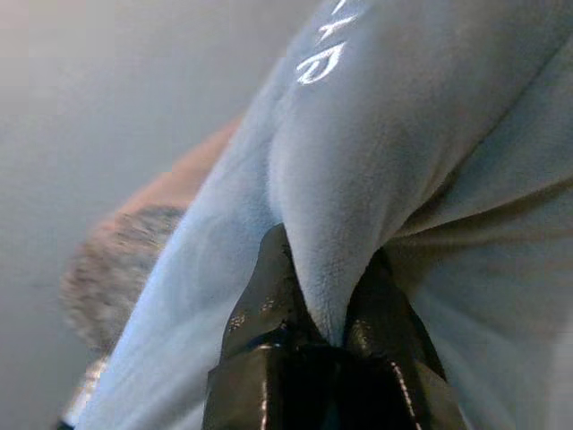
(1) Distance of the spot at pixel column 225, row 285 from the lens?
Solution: 110 mm
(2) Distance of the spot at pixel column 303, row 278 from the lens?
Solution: 65 mm
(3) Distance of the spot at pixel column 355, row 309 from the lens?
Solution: 62 mm
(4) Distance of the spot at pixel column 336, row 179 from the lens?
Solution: 67 mm
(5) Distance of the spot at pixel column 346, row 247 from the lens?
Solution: 65 mm
